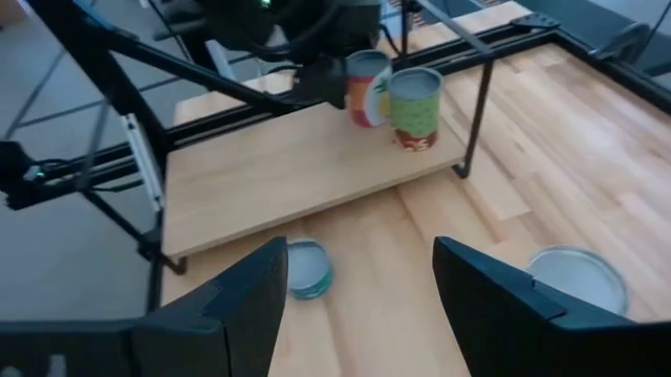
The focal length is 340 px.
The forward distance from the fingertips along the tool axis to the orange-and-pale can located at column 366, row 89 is 37.8 cm.
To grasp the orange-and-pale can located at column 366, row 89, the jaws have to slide right.
